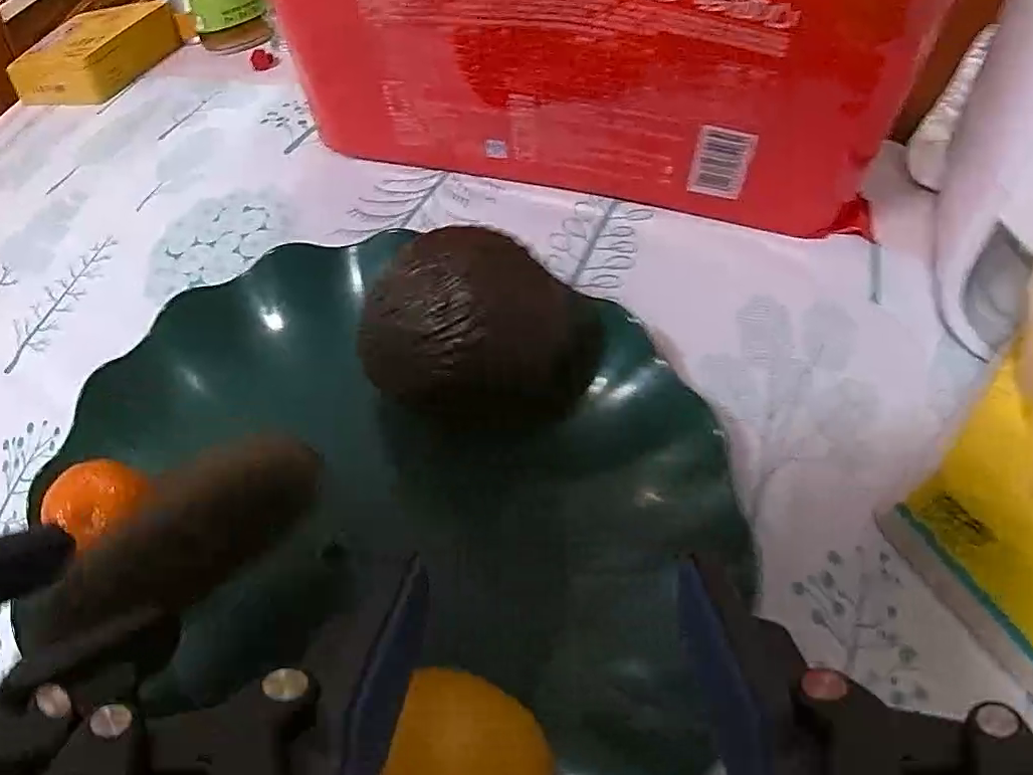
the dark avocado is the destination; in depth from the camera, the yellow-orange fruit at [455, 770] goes farther
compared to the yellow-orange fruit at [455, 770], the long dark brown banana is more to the left in this shot.
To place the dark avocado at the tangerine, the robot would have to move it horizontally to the left in the image.
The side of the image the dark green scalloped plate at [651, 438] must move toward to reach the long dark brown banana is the left.
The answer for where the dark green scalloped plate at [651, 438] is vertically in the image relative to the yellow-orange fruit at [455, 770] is up.
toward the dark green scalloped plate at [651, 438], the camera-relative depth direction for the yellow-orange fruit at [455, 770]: farther
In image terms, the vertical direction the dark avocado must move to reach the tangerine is down.
